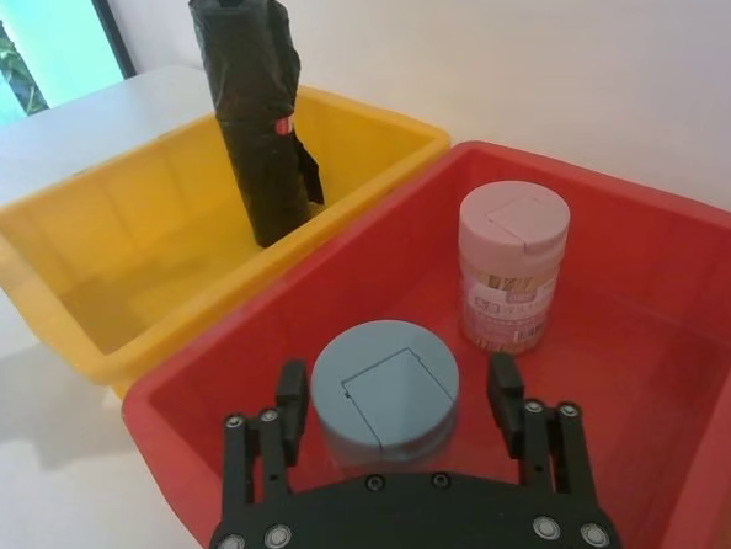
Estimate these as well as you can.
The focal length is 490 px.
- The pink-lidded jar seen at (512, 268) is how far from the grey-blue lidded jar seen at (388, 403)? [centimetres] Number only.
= 9.3
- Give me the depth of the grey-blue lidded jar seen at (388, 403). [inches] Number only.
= 6.0
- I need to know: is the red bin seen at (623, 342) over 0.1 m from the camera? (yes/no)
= yes
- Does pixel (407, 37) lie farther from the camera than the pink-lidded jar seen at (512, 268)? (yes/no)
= yes
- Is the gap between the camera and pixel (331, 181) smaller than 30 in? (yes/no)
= yes
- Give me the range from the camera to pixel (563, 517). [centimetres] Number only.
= 10.1
